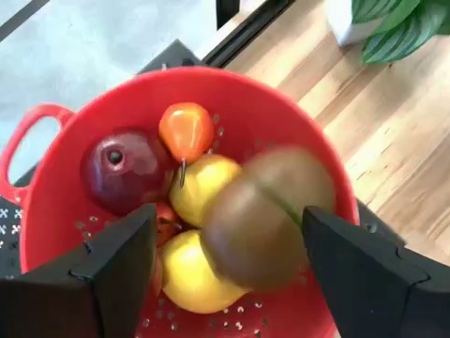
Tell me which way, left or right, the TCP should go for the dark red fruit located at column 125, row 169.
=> left
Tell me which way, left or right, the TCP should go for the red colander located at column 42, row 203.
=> left
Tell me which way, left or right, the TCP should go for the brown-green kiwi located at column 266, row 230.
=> right
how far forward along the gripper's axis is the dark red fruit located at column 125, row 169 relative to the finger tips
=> around 3.9 cm
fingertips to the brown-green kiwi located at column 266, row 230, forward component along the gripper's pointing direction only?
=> around 1.6 cm
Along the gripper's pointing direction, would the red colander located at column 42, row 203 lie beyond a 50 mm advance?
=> nope
